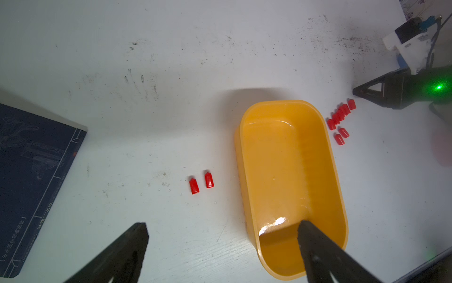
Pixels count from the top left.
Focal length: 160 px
1. The gripper must shift which way to line up with the dark blue booklet, left or right?
left
2. Give the along-axis distance from the fingertip plane to the dark blue booklet.
about 129 mm
